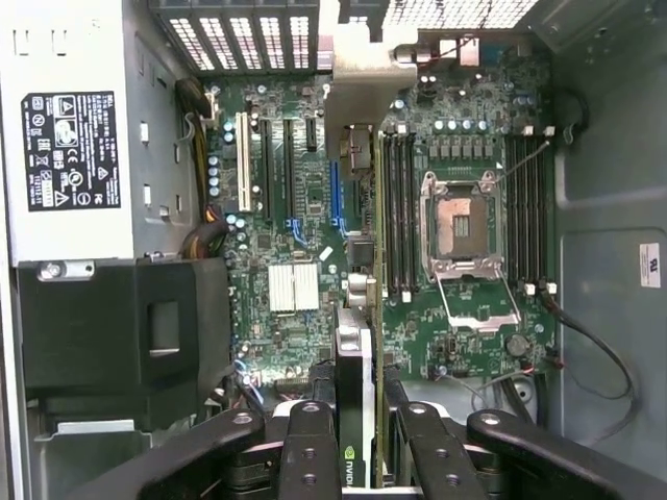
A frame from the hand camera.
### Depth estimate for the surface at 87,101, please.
It's 223 millimetres away.

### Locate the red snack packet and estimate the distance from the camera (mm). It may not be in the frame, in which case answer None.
None

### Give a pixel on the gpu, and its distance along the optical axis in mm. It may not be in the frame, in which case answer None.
354,380, 129 millimetres

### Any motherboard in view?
yes

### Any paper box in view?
no

